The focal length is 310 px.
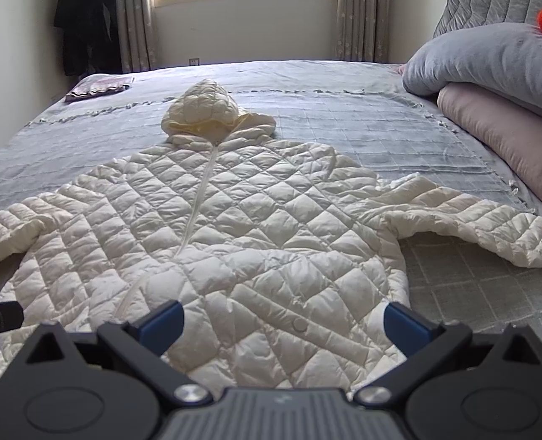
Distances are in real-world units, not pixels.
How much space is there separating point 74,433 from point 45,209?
525 mm

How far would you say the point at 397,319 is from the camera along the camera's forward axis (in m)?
0.107

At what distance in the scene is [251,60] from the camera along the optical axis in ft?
7.793

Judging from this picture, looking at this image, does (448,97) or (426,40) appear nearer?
(448,97)

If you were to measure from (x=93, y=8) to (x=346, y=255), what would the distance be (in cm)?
254.2

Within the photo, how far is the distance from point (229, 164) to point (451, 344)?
0.488m

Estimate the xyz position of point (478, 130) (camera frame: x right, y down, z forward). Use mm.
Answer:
(532, -238, 654)

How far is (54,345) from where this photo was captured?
0.066 meters

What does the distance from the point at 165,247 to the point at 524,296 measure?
46.0 cm

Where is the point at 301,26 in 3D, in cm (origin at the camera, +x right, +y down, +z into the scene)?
(23.6, -160.7, 222.0)

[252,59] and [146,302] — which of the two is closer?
[146,302]

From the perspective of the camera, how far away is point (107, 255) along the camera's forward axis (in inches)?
13.79

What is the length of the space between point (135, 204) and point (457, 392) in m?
0.456

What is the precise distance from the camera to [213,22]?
2156mm

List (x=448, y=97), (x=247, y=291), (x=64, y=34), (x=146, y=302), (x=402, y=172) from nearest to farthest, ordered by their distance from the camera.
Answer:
(x=146, y=302), (x=247, y=291), (x=402, y=172), (x=448, y=97), (x=64, y=34)

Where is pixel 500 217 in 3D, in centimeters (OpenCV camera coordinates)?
(34.8, -0.6, 38.3)

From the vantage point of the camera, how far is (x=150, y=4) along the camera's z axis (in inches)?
75.15

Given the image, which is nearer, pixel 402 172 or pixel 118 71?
pixel 402 172

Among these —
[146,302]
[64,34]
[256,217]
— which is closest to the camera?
[146,302]

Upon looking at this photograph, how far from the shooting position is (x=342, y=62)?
1479mm

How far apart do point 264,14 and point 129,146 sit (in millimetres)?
2155

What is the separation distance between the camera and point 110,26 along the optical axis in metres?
1.864

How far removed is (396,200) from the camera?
41.6cm
